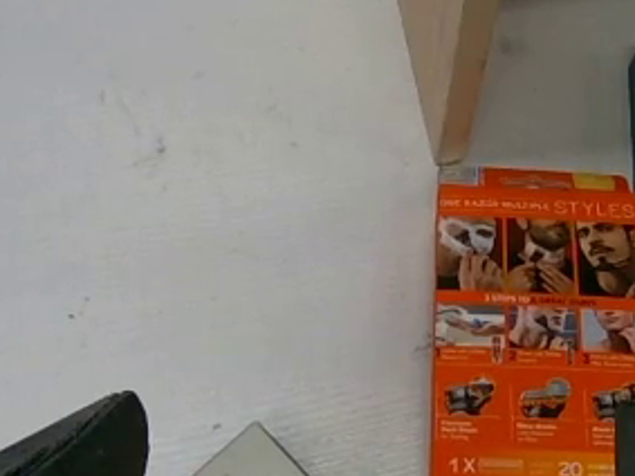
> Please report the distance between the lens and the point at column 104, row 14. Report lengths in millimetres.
about 495mm
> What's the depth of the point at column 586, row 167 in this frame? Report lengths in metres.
about 0.447m
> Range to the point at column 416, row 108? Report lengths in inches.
about 18.3in
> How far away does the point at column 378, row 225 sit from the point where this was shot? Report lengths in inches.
about 17.4in
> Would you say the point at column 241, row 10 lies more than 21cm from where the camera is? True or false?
true
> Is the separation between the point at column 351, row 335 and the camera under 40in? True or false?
true
